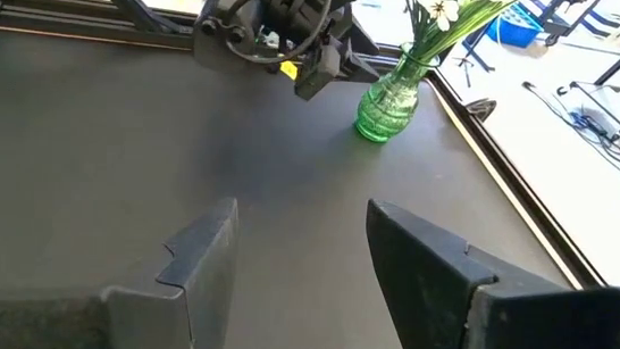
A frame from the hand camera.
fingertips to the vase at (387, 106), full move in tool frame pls right 0.138 m, down 0.065 m, forward 0.394 m
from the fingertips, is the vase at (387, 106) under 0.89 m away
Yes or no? yes
